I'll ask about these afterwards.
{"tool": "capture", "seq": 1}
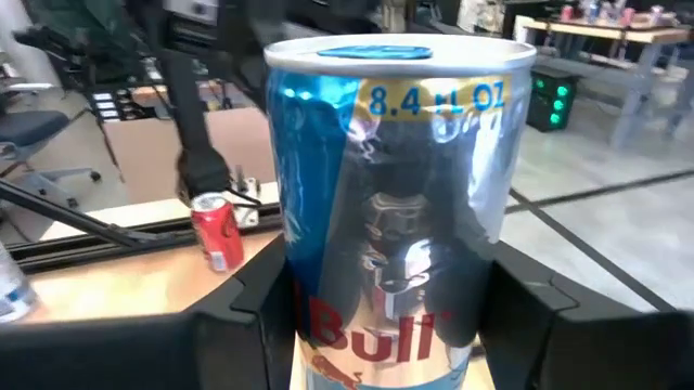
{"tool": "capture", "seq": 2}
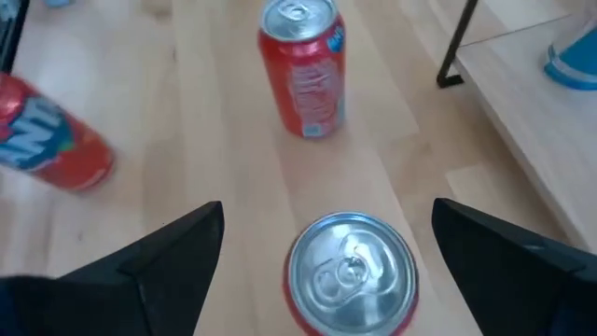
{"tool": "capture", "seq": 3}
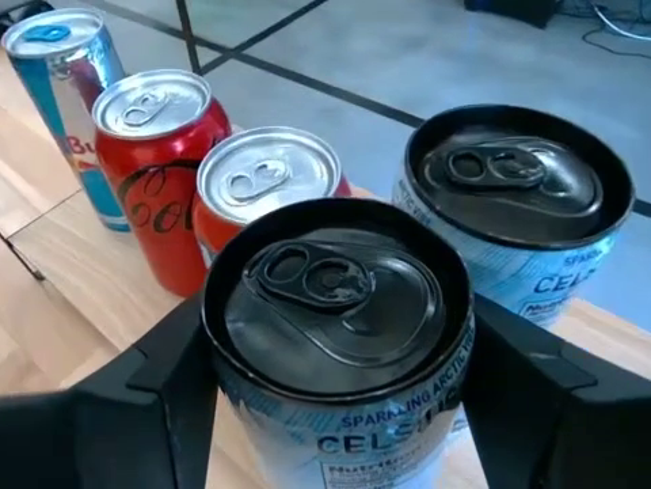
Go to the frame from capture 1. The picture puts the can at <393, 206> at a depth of 6.4 cm.
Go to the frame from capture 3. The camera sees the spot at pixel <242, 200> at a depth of 15.9 cm.
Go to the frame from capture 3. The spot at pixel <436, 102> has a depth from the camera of 186.5 cm.
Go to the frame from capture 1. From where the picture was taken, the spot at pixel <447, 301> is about 7.4 cm away.
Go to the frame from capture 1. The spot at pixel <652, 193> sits 224.5 cm from the camera.
